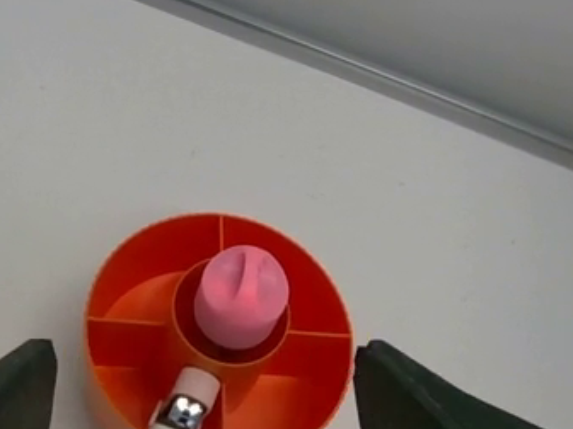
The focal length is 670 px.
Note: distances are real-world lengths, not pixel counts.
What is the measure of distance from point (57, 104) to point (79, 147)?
0.153 ft

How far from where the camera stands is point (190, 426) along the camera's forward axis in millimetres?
322

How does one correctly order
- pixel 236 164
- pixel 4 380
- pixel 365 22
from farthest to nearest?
pixel 365 22 → pixel 236 164 → pixel 4 380

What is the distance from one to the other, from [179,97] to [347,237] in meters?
0.185

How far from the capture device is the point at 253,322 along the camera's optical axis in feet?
1.022

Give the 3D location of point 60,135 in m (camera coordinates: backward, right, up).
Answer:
(-0.515, -0.177, 0.062)

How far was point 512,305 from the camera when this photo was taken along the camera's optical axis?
0.544 metres

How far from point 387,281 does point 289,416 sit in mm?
171

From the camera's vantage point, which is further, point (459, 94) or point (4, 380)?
point (459, 94)

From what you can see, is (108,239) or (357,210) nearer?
(108,239)

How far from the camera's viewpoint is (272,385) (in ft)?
1.298

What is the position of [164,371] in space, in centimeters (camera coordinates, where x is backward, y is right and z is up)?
(-37.0, -6.9, -8.9)

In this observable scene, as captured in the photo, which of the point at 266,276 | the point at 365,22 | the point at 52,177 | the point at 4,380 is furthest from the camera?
the point at 365,22

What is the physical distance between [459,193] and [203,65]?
24.9 cm

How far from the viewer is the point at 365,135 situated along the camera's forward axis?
60.5 cm

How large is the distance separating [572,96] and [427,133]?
16.0 cm

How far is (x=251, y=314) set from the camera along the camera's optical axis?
12.16 inches

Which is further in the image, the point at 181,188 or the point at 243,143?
the point at 243,143

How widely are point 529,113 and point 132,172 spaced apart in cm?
41.4

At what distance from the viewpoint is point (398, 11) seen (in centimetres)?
65.6

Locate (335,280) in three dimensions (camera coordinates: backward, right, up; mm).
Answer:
(-511, 36, -50)

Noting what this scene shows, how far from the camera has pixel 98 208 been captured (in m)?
0.488

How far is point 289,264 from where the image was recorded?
15.93 inches
